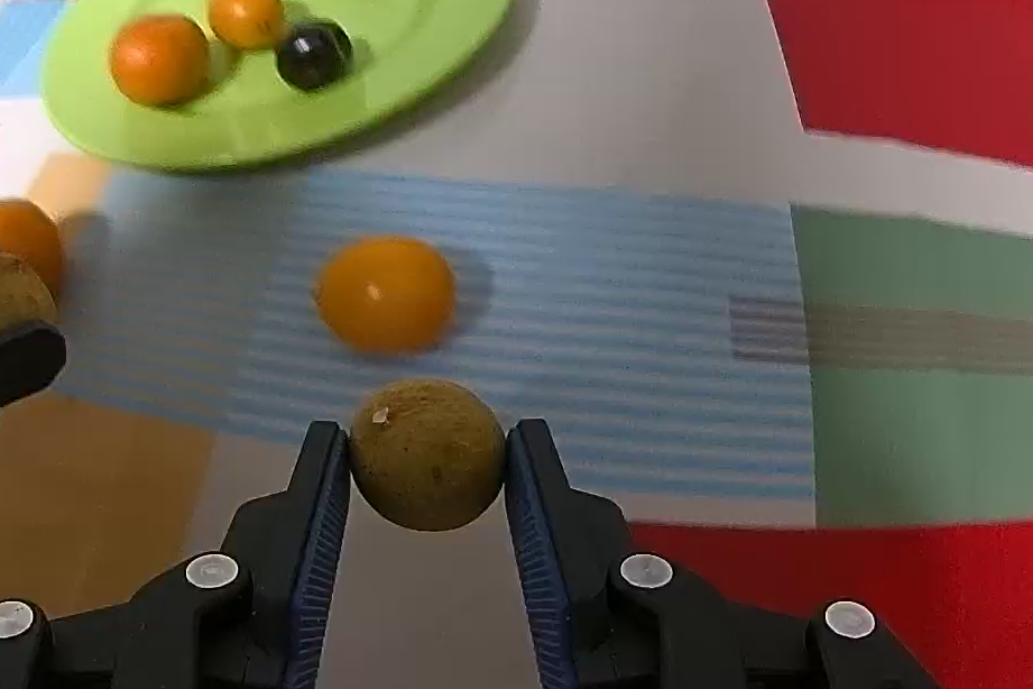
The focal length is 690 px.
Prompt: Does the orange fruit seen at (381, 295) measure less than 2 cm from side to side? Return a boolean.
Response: false

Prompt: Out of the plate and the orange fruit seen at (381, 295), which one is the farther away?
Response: the plate

